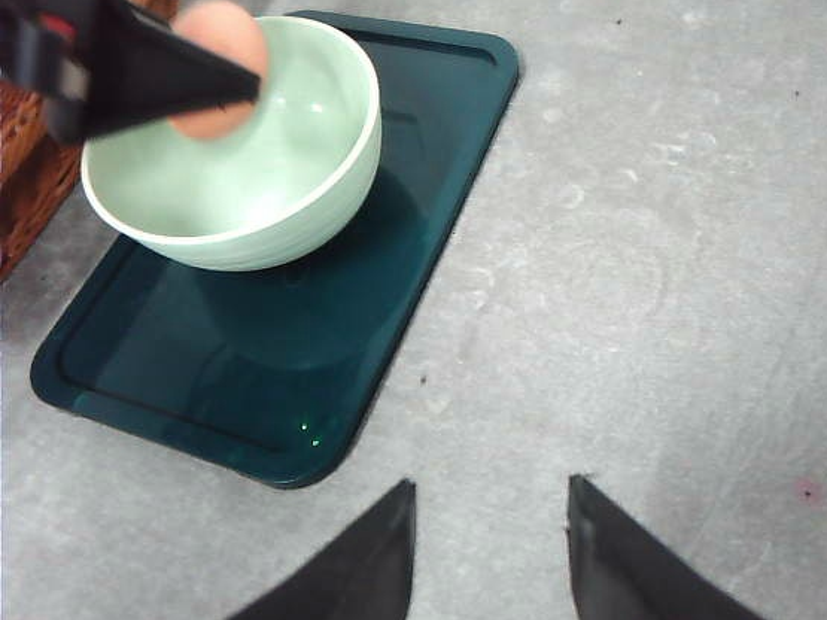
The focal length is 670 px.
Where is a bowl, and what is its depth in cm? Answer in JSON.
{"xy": [249, 198], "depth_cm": 34.2}
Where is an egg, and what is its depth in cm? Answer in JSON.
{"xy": [216, 26], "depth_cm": 27.4}
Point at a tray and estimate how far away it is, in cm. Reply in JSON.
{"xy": [243, 370], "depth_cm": 30.2}
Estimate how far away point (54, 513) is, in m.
0.28
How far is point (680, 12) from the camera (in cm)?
38.0
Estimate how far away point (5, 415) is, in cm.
31.0
